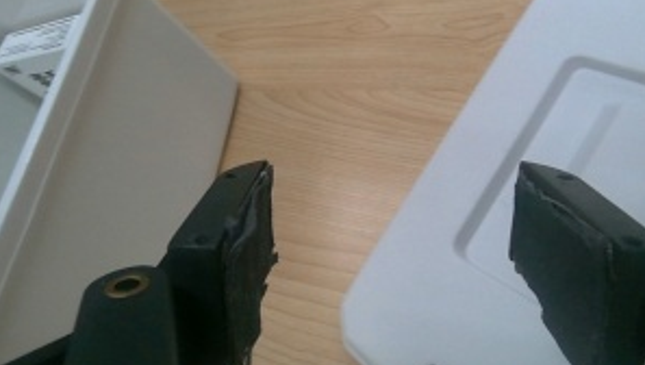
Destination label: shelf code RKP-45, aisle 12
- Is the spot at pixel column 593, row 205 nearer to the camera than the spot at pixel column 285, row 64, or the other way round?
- the spot at pixel column 593, row 205
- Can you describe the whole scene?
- Two dark gripper fingers with rough inner edges reach in from the bottom and right of the view, over a light wood-grain surface. On the left is a pale, straight-sided open container with a white item with dark markings inside it. On the right lies a white plastic piece with a rounded corner and a grooved outline on its surface.
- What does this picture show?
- A dark two-fingered gripper is held open above a wood-grain surface, with a pale open container on the left and a flat white plastic item on the right.
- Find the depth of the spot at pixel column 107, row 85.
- 24.9 cm
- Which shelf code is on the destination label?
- The shelf code is RKP-45.
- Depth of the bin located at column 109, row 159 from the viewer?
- 25.1 cm
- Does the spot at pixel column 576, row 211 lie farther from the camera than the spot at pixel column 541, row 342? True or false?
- false
